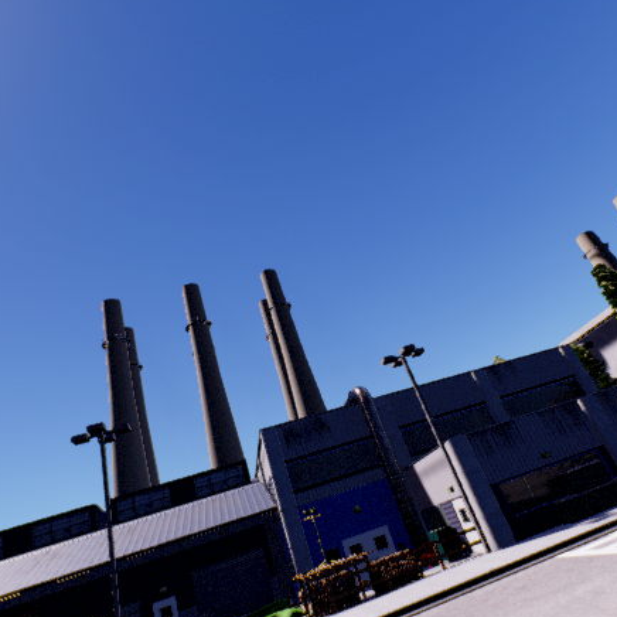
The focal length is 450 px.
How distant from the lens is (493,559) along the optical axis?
18133 mm

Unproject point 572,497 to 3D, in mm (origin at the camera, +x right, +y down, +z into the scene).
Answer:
(11980, 8616, 20806)

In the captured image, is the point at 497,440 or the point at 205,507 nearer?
the point at 497,440

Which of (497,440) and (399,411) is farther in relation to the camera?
(399,411)

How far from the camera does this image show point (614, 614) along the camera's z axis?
8.49m

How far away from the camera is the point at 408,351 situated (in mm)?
24078

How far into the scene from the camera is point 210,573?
1258 inches

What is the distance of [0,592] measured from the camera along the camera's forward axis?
83.4 ft

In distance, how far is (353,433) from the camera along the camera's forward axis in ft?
99.7

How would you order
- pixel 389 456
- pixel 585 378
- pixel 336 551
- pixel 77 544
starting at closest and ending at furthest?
pixel 336 551, pixel 389 456, pixel 77 544, pixel 585 378

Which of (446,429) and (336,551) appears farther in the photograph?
(446,429)

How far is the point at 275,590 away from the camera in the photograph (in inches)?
1247

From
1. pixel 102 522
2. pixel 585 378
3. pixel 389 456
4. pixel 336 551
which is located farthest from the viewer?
pixel 102 522

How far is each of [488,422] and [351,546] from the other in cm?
1281

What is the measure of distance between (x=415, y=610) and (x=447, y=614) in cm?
214

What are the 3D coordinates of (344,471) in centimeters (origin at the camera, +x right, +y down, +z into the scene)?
(230, 1050, 2921)

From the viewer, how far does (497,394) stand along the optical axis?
33.1 m

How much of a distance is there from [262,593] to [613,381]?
44090 millimetres

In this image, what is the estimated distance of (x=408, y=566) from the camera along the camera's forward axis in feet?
68.4

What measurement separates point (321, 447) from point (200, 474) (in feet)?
44.1

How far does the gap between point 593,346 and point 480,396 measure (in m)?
33.9

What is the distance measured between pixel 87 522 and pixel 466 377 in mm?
30856

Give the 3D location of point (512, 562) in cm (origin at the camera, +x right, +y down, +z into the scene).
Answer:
(713, 888, 1602)
